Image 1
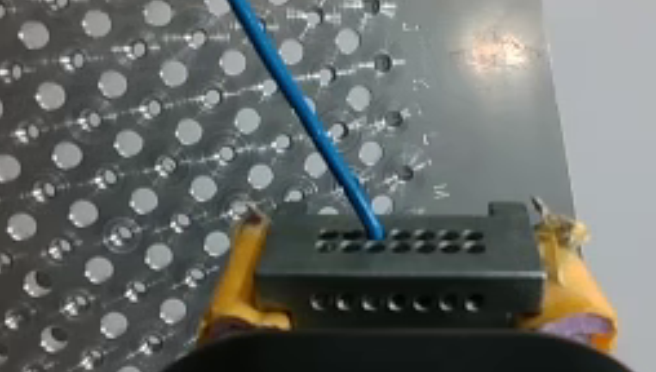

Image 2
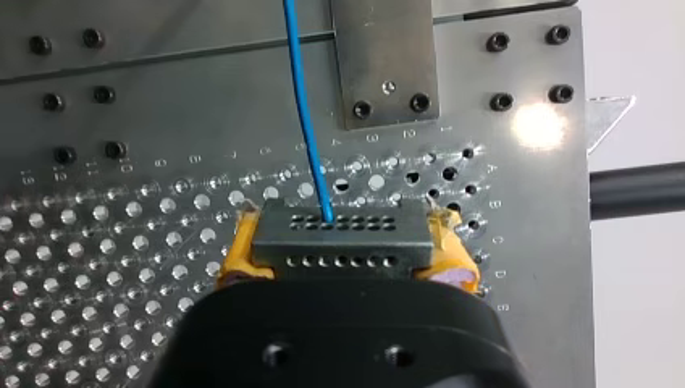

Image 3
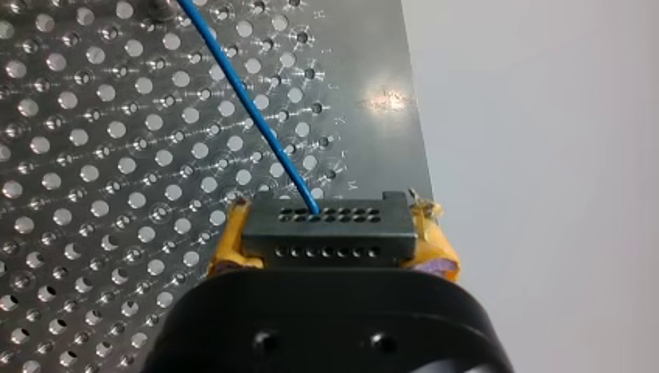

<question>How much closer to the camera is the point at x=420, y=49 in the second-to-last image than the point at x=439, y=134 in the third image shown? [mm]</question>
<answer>49 mm.</answer>
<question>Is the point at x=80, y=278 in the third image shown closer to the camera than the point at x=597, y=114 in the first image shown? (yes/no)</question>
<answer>Yes.</answer>
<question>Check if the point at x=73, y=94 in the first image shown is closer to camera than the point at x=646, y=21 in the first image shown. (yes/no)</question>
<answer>Yes.</answer>
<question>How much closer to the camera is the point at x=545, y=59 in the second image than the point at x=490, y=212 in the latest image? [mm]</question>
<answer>69 mm.</answer>
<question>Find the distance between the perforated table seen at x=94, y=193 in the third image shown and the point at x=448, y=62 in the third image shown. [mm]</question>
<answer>237 mm.</answer>
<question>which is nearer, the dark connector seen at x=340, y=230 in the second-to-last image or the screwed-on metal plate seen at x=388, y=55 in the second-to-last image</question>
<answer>The dark connector.</answer>
